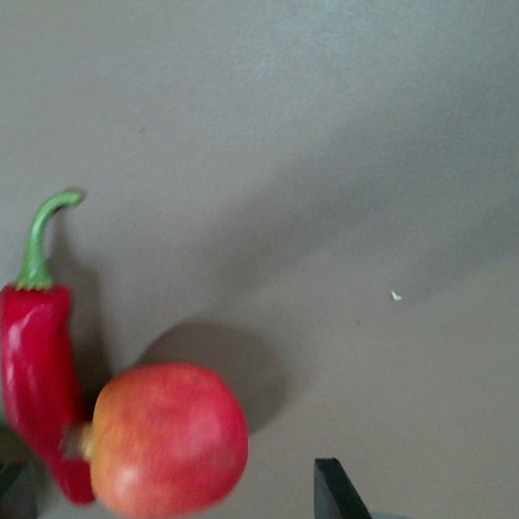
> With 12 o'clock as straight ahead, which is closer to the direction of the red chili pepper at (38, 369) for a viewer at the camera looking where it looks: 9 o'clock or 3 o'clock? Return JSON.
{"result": "9 o'clock"}
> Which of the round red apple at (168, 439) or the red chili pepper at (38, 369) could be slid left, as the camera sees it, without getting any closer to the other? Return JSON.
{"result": "the red chili pepper"}
